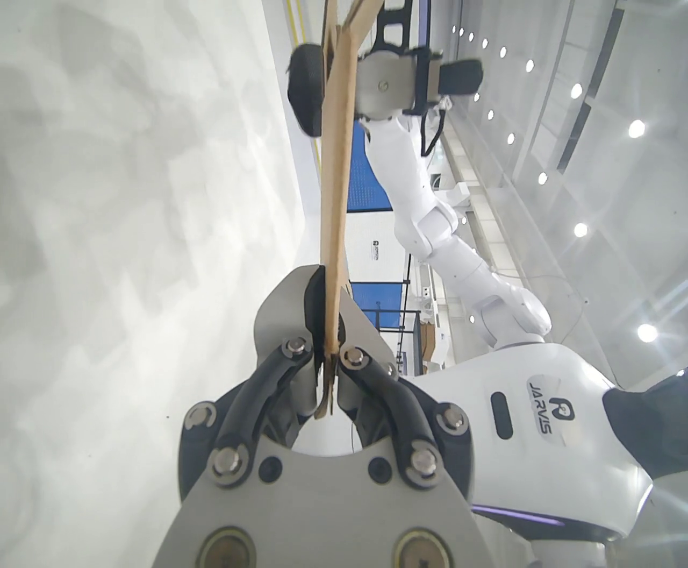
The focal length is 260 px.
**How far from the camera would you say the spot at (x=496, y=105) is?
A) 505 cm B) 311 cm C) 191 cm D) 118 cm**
A

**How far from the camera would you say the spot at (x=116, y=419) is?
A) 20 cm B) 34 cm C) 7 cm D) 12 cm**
A

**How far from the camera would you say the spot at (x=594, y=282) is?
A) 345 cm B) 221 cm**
A

